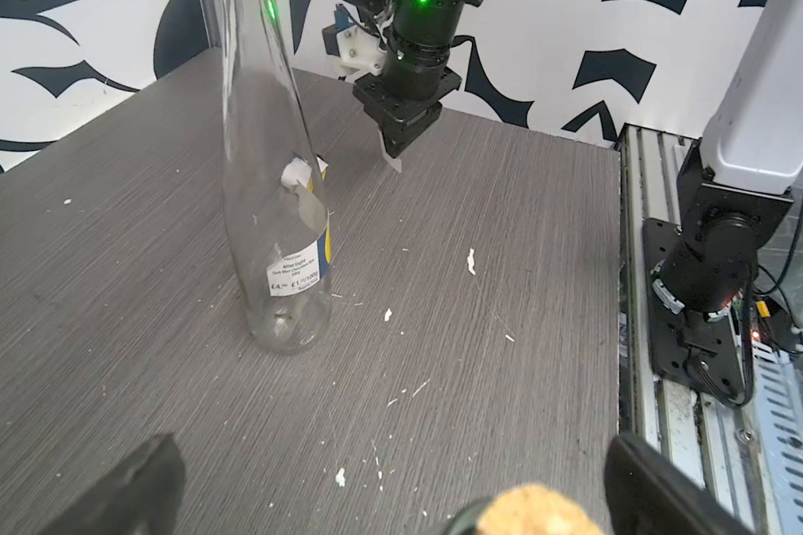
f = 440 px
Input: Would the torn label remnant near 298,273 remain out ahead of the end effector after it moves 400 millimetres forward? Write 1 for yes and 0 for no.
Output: 0
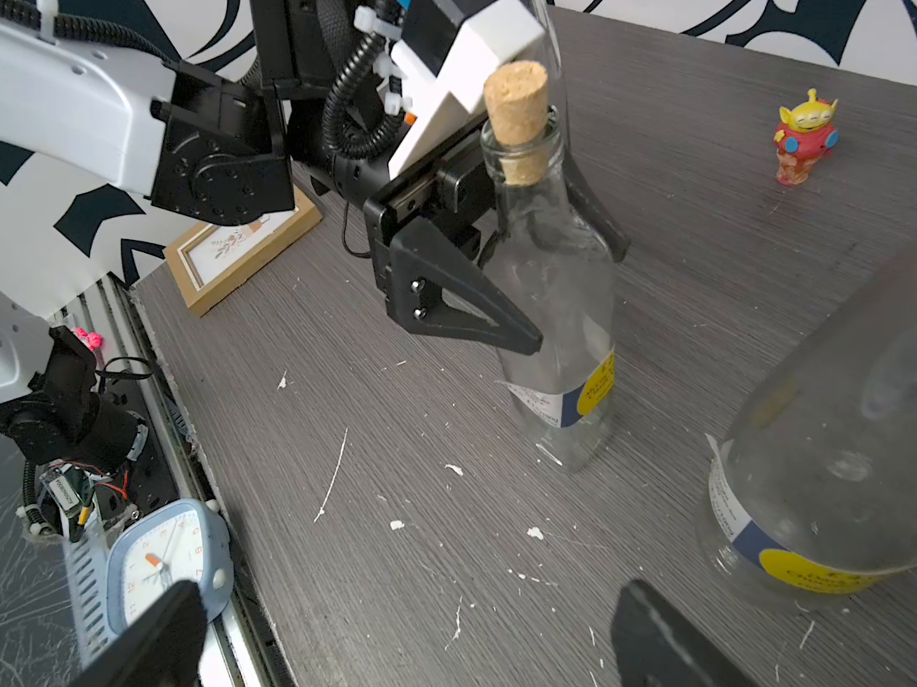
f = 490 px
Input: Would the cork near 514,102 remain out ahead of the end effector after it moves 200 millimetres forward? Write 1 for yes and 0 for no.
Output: 0
